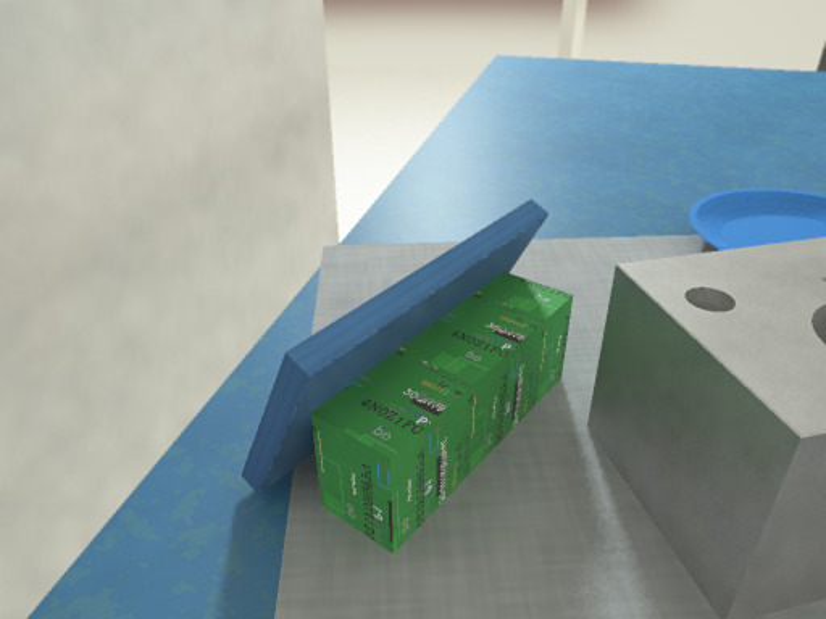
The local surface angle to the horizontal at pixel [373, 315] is 26 deg.
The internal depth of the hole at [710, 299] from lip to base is 0.006m.
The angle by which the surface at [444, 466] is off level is 90 deg.
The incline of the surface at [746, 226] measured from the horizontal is 0 deg.
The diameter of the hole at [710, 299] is 0.015m.
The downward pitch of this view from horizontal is 32 deg.
